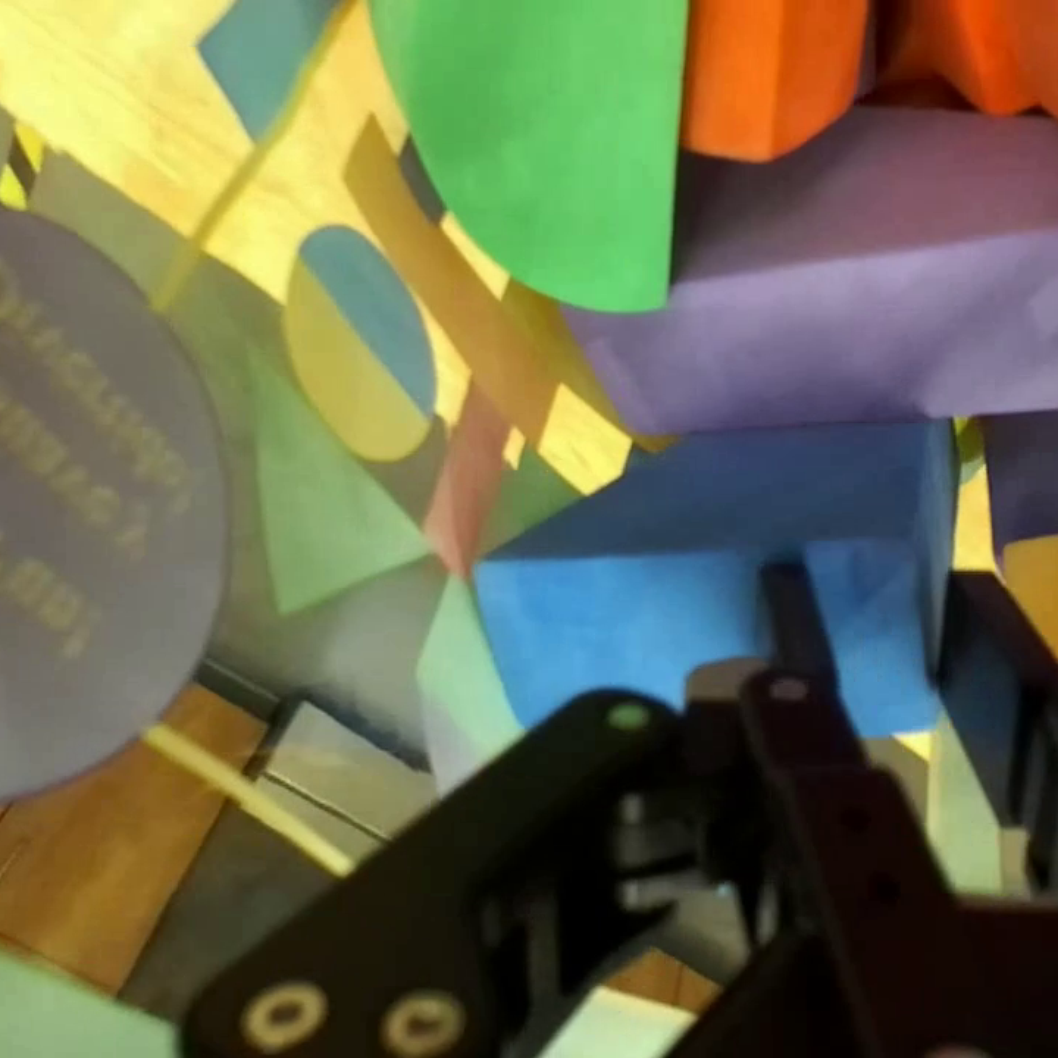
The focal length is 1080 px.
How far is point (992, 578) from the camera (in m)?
0.16
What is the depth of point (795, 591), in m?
0.15
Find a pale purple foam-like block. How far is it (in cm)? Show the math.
Location: (941, 269)
Edges: (1009, 118), (1026, 408)
Size in pixels = √((1026 - 1009)² + (408 - 118)²) = 290 px
Real size ≈ 4.8 cm
Distance = focal length · real size / size in pixels = 1080 · 4.8 / 290 = 17.9 cm
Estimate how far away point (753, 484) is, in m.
0.18
